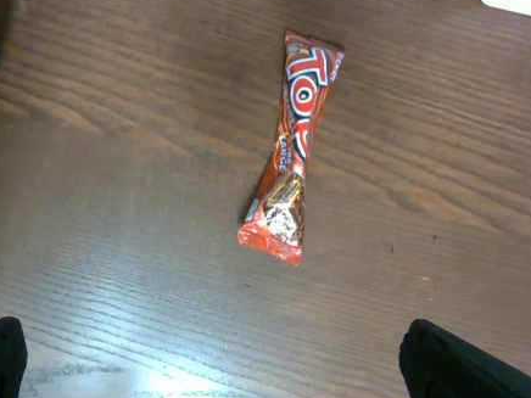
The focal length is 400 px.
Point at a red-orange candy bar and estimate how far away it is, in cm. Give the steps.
Position in the image: (272, 229)
Opposite edges: (268, 251), (318, 41)
Apparent size = √((318 - 268)² + (251 - 41)²) = 216 px
Real size ≈ 17.0 cm
Distance = focal length · real size / apparent size = 400 · 17.0 / 216 = 31.5 cm
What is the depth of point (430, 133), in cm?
33.1
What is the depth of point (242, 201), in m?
0.326
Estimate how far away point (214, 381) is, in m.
0.326
